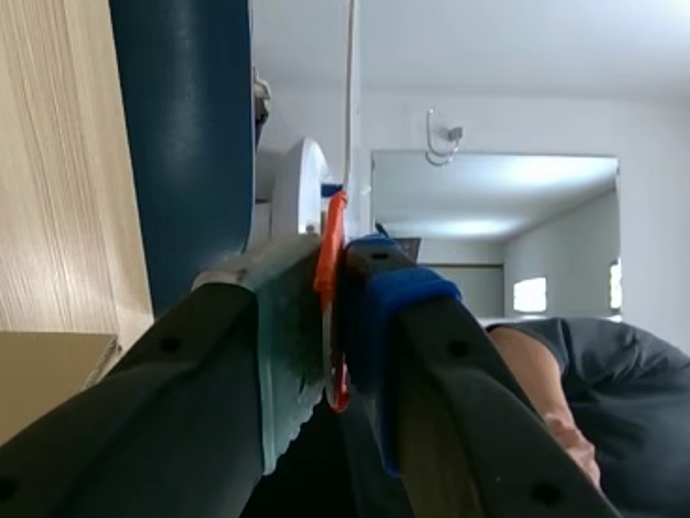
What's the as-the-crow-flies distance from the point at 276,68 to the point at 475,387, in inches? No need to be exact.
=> 104 inches
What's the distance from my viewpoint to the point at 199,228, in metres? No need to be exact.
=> 0.62 metres
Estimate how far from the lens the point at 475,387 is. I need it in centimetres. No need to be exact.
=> 8 centimetres
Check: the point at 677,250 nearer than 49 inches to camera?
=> nope
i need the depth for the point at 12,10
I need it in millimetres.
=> 354 millimetres
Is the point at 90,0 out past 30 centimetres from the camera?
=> yep
